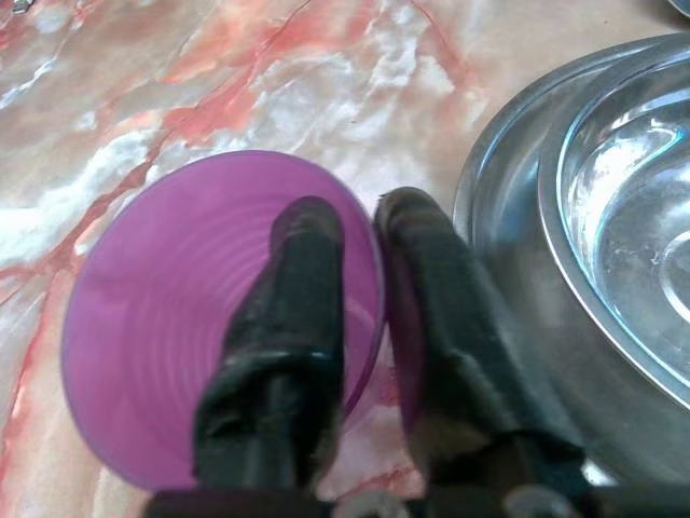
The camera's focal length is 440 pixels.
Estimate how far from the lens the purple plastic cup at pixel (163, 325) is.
5.3 in
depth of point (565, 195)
5.1 in
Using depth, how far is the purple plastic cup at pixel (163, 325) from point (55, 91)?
11.1 in
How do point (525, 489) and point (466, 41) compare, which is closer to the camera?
point (525, 489)
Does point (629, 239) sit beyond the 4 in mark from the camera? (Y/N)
Y
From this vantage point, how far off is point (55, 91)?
12.7 in
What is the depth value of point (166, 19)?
14.1 in
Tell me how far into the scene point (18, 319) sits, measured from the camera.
8.0 in
